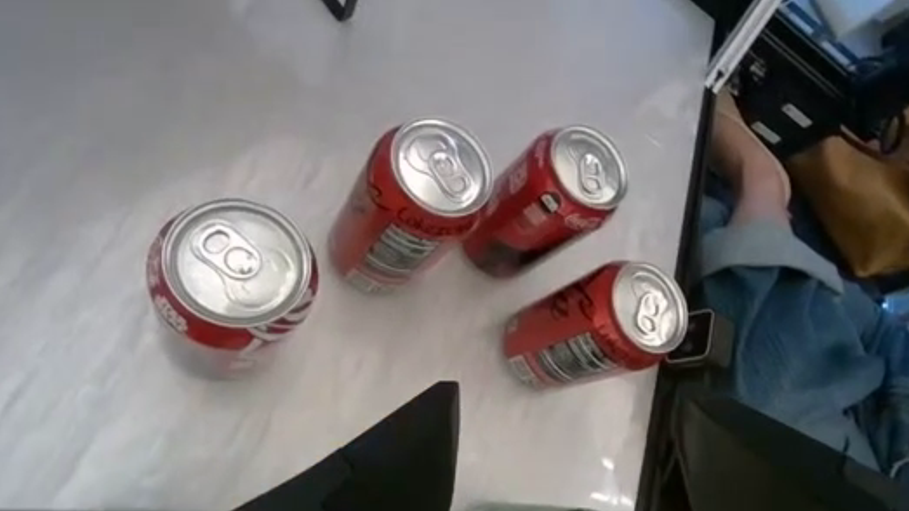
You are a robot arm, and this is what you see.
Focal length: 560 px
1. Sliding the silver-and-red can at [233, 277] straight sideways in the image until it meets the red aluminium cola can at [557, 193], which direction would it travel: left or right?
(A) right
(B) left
(A) right
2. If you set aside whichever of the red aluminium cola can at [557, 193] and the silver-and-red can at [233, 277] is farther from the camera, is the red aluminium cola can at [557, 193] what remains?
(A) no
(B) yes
(A) no
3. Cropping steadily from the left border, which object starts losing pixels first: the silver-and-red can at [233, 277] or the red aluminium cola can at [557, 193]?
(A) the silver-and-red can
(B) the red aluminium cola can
(A) the silver-and-red can
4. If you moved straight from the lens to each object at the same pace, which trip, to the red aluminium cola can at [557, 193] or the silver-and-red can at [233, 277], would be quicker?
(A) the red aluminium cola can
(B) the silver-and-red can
(B) the silver-and-red can
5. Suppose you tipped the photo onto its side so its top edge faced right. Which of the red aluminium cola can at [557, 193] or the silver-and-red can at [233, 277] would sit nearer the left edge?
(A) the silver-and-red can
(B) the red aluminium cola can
(A) the silver-and-red can
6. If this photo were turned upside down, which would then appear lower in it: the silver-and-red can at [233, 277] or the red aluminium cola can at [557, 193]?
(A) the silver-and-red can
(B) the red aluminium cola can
(B) the red aluminium cola can
